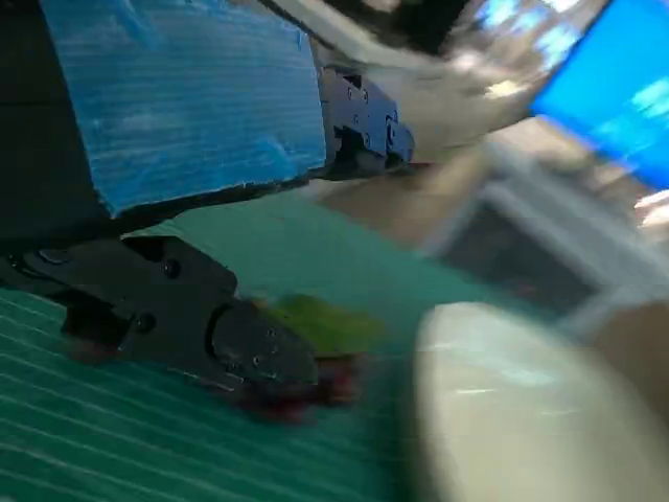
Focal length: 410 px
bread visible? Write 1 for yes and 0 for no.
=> 0
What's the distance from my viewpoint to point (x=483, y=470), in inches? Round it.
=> ~13 in.
